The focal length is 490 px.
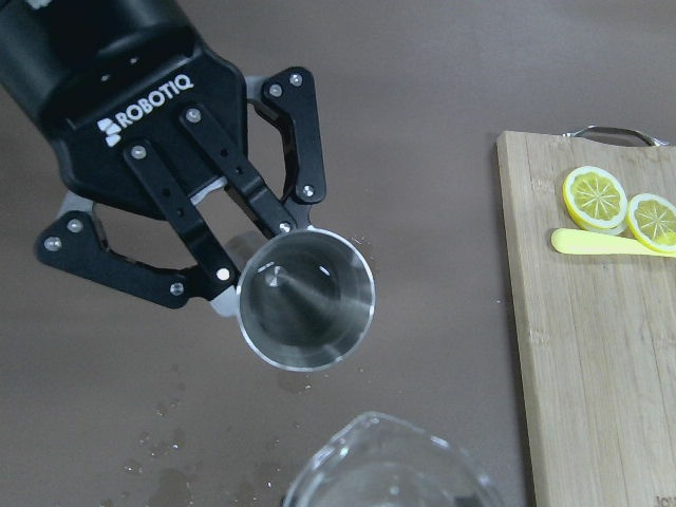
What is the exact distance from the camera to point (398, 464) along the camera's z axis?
0.342 metres

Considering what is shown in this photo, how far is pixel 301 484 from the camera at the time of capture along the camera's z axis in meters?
0.337

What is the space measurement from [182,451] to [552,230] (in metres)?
0.336

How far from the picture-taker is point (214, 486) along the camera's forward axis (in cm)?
33.0

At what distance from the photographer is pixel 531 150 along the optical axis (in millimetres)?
435

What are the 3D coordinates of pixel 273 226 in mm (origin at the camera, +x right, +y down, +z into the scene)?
(-28, -11, 209)

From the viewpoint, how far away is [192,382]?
13.72 inches

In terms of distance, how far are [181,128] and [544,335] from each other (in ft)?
1.029

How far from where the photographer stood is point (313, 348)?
0.174 meters

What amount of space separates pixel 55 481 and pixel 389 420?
228 millimetres

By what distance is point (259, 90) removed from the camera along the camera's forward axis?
0.702 ft

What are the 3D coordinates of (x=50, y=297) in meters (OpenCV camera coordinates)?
(-0.208, 0.033, 0.351)

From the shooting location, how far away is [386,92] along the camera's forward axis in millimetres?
452

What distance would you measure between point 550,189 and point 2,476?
0.462 meters

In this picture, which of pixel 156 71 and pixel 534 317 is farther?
pixel 534 317

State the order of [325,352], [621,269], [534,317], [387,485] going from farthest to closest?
[621,269]
[534,317]
[387,485]
[325,352]

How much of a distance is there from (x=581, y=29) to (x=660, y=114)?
12.1 cm

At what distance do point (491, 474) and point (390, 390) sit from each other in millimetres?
96

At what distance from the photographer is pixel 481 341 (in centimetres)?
39.2

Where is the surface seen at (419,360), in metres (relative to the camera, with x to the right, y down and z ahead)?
(0.063, 0.084, 0.379)

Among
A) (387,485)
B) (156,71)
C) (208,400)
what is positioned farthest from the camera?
(208,400)

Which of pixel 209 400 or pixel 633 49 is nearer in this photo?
pixel 209 400
